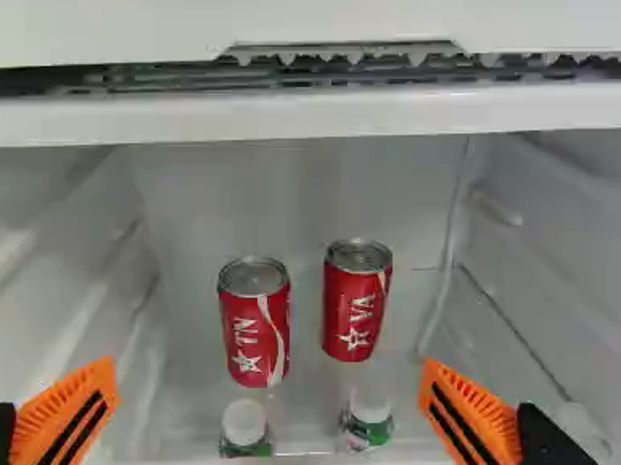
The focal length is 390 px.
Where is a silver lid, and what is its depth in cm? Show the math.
Pixel: (251, 274)
Edge pixels: (219, 276), (287, 276)
Span in pixels = 287 - 219 = 68 px
Physical span ≈ 5.3 cm
Depth = focal length × physical span / span in pixels = 390 × 5.3 / 68 = 30.4 cm
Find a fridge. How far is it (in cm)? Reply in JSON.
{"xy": [41, 100], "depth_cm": 14.3}
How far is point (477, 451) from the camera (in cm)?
13.6
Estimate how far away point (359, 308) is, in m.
0.324
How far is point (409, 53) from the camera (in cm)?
14.0
